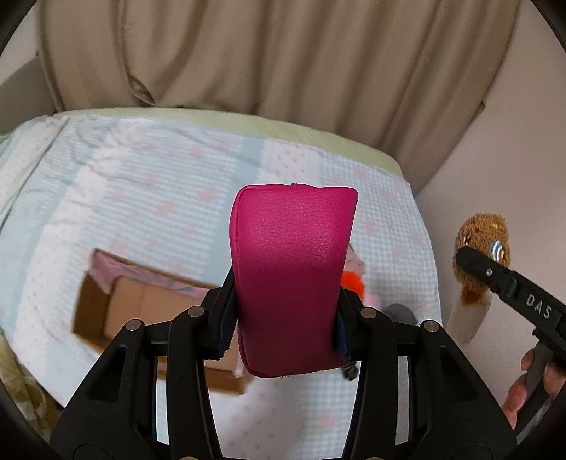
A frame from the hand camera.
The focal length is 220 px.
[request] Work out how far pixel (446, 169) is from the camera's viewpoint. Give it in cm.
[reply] About 70.0 cm.
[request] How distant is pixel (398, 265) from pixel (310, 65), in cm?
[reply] 70.2 cm
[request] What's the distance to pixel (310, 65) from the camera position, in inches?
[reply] Around 24.2 in.
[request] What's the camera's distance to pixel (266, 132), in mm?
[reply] About 712 mm.
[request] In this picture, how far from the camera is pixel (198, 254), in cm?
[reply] Approximately 44.9 cm.
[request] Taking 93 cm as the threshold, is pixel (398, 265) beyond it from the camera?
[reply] No.
